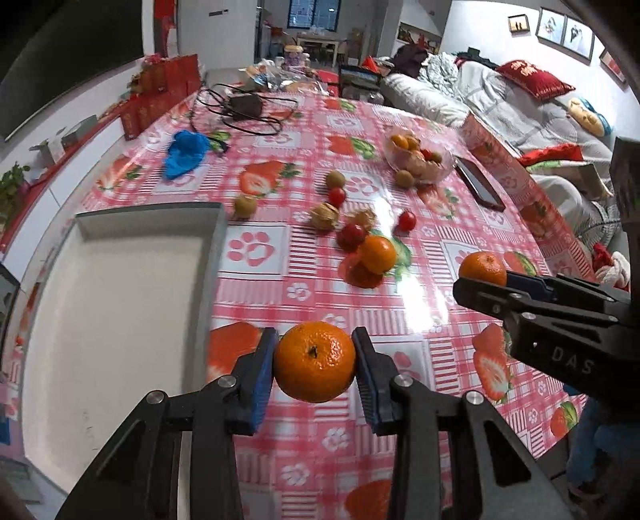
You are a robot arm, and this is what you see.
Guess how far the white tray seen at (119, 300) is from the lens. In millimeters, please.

About 180 millimeters.

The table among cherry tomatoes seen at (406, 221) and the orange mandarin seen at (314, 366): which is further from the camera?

The table among cherry tomatoes.

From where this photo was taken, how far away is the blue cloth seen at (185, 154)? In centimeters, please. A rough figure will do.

About 31 centimeters.

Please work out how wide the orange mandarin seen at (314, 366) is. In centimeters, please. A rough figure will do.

About 3 centimeters.

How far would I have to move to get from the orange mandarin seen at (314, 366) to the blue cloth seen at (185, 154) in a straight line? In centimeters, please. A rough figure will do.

About 37 centimeters.

